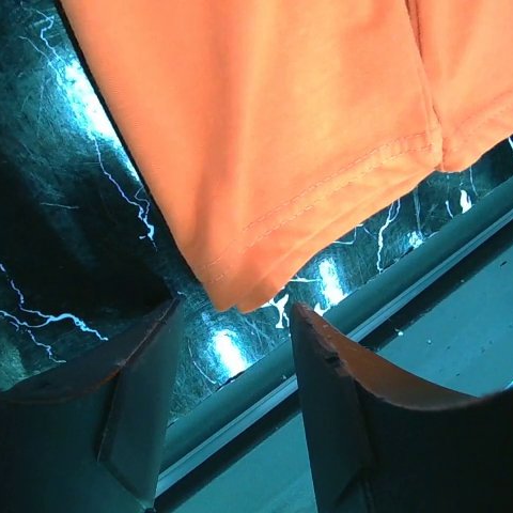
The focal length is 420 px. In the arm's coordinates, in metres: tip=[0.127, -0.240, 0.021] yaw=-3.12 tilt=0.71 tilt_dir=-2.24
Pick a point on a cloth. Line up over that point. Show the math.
Cloth: pixel (276, 120)
Where the gripper would land: (230, 311)
Error right in the image ~ 0.017 m
Error up in the image ~ 0.066 m
Image right, in the arm's axes = (cos(yaw), sin(yaw)) = (cos(-3.12), sin(-3.12)) = (-1.000, -0.022)
Image up, in the arm's axes = (-sin(yaw), cos(yaw)) = (0.022, -1.000)
Move = error right * image right + error up * image up = 0.017 * (-1.000, -0.022) + 0.066 * (0.022, -1.000) = (-0.016, -0.066) m
New position = tip + move = (0.127, -0.240) + (-0.016, -0.066) = (0.111, -0.306) m
Distance to move = sqrt((-0.016)**2 + (-0.066)**2) = 0.068 m
Already lined up (within 0.02 m)? 0.068 >= 0.02, so no
